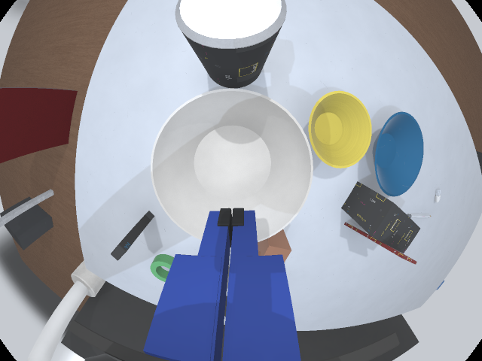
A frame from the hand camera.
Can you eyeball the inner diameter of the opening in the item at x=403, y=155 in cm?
11.4

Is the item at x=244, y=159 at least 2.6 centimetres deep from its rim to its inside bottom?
yep

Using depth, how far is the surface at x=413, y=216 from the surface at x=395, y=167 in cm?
14.9

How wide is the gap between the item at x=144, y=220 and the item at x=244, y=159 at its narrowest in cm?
6.0

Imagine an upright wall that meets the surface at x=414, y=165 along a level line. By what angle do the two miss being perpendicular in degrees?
52

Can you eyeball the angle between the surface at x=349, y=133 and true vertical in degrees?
30

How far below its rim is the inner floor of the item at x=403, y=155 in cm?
3.8

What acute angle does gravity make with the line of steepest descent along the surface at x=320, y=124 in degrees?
89

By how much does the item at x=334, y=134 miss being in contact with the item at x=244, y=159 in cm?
1.4

